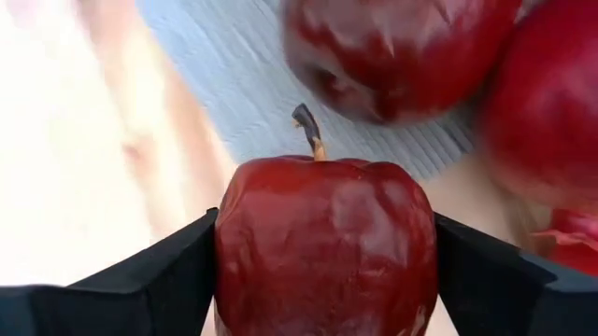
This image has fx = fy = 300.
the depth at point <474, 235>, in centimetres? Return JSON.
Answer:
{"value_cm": 8.3}
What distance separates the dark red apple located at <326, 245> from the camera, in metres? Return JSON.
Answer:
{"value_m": 0.072}
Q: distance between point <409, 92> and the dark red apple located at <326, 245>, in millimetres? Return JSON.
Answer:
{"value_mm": 60}
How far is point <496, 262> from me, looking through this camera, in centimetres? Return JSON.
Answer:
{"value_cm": 7.0}
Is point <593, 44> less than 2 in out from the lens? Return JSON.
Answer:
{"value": false}
